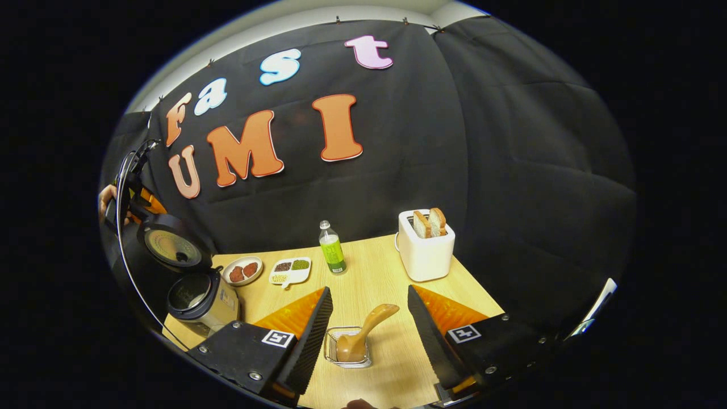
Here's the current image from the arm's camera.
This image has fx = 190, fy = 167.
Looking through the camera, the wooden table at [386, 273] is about 543 millimeters away.
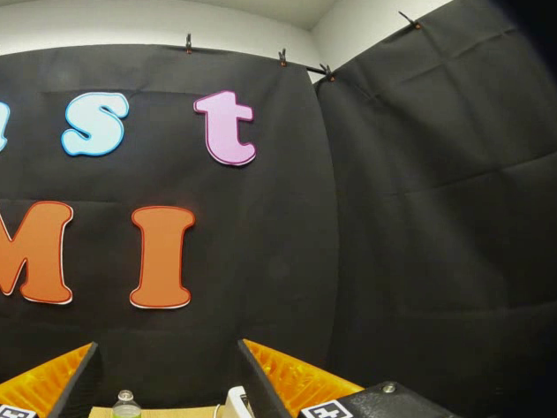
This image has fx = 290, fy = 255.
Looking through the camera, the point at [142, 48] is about 811 millimeters away.
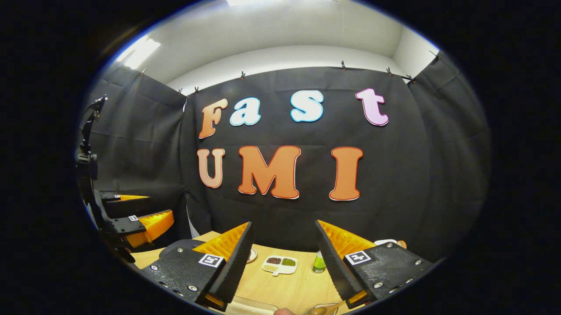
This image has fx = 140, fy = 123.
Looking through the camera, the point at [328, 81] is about 736 millimeters away.
